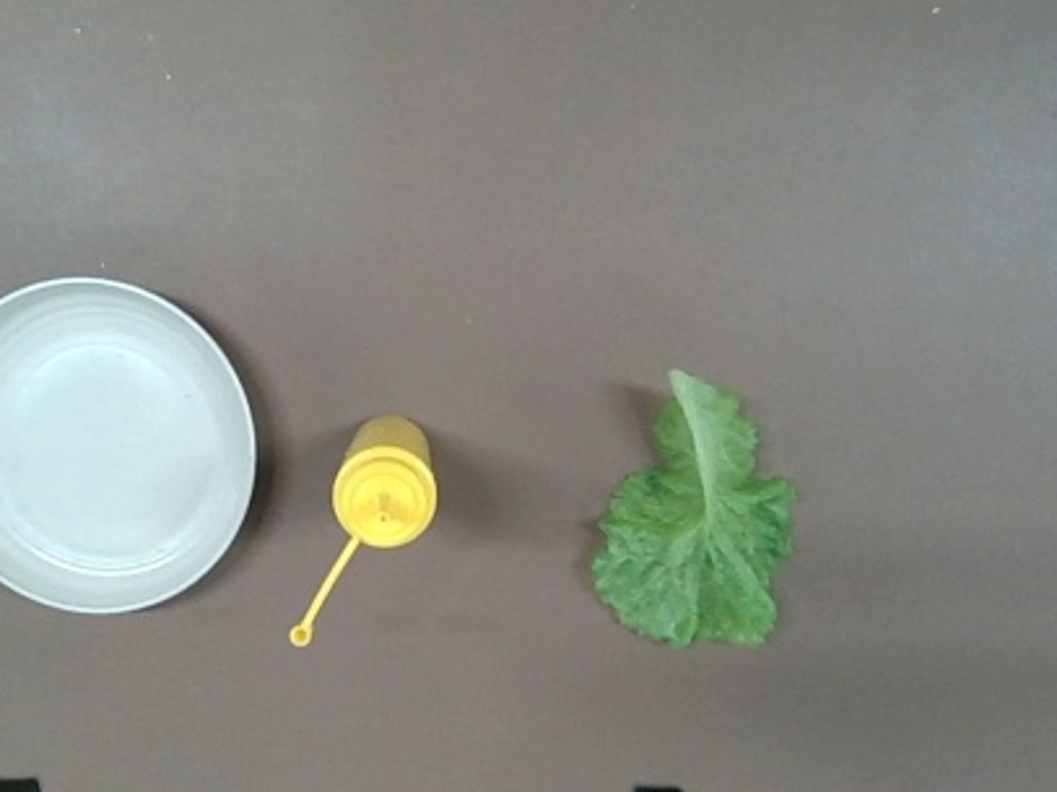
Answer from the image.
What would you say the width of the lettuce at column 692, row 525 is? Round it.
About 11 centimeters.
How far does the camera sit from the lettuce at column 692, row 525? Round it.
About 58 centimeters.
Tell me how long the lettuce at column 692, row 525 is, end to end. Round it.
About 16 centimeters.
